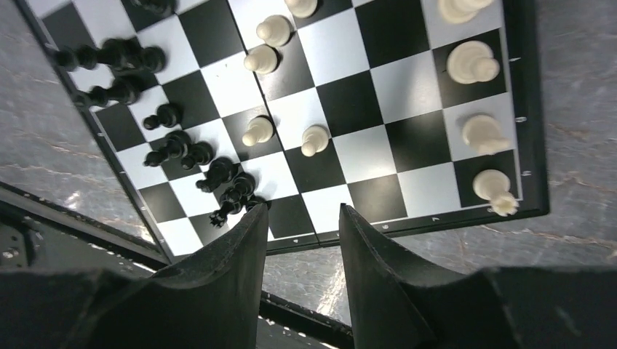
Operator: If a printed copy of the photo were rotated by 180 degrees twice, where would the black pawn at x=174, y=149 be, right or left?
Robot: left
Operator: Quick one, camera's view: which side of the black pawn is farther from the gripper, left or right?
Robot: left
